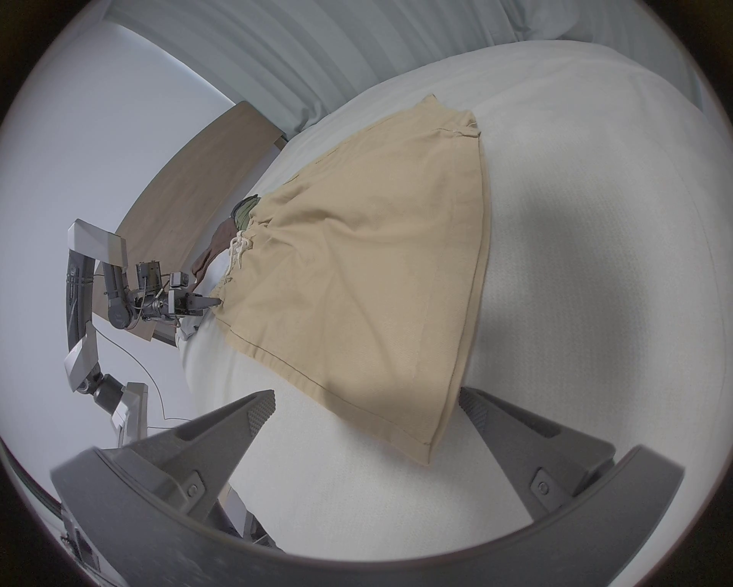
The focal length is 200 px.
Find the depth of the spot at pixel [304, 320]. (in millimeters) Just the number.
172

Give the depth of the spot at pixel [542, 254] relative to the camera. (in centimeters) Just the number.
8.3

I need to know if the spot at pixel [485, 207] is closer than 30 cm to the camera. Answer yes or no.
yes

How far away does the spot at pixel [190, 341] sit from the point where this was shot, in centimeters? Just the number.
43.5

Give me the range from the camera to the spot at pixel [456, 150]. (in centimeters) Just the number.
13.1

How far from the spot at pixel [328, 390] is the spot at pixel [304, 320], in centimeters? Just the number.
6.9

